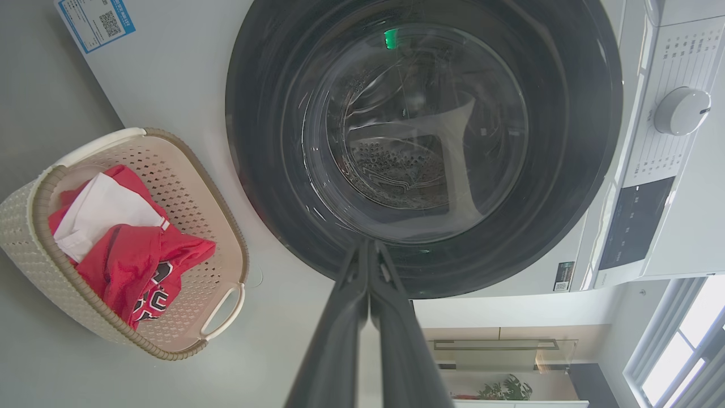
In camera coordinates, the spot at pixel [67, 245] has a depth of ten inches.
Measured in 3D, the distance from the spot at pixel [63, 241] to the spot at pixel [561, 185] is twenty-two inches.
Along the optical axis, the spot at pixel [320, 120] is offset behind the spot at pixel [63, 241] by six inches.
